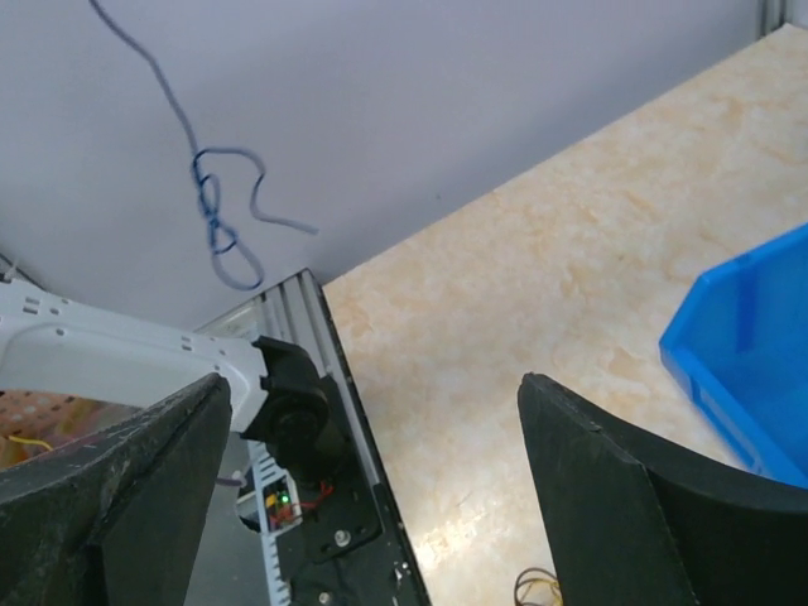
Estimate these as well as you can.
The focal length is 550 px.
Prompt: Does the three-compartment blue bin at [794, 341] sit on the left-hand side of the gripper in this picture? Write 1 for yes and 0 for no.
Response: 0

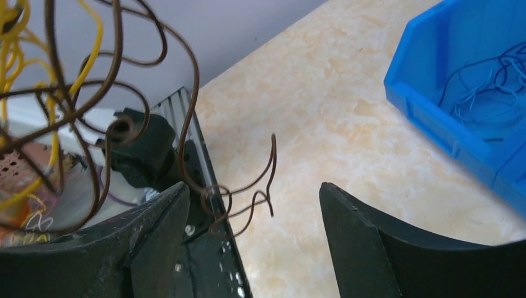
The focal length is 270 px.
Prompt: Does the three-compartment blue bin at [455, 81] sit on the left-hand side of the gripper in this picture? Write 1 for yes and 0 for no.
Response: 0

